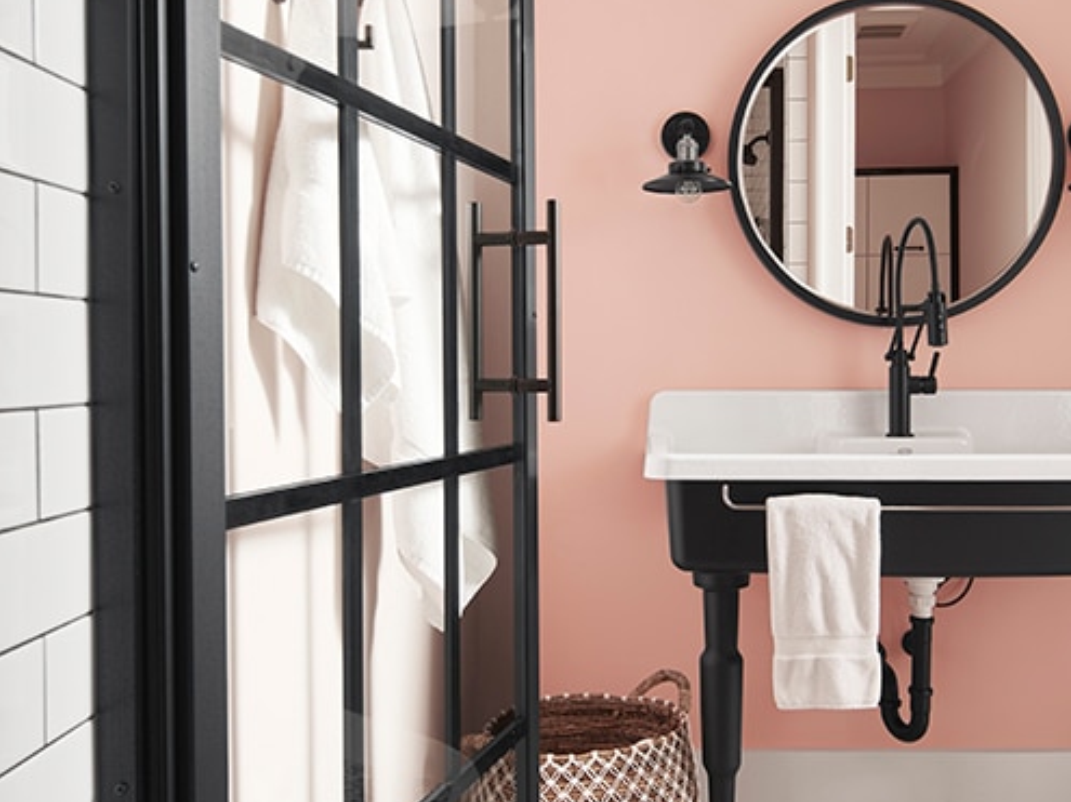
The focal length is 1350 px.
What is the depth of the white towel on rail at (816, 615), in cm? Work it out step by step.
Edges: (824, 494), (823, 710)
Actual span: about 37.2 cm
Span in pixels = sqrt((824 - 823)^2 + (710 - 494)^2) = 216 px
Depth = focal length * actual span / span in pixels = 1350 * 37.2 / 216 = 232.5 cm
